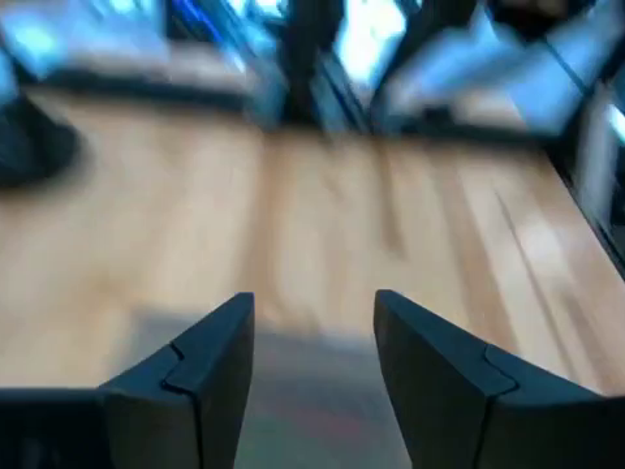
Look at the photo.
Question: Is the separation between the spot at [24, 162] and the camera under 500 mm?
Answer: Yes

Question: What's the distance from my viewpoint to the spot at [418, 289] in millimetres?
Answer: 387 mm

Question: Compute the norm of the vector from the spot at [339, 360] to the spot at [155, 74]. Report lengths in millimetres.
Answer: 438 mm

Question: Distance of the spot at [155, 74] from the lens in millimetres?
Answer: 540 mm

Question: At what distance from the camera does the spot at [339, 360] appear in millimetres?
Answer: 324 mm

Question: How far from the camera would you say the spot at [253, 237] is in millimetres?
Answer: 395 mm

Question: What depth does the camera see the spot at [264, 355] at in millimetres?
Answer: 316 mm

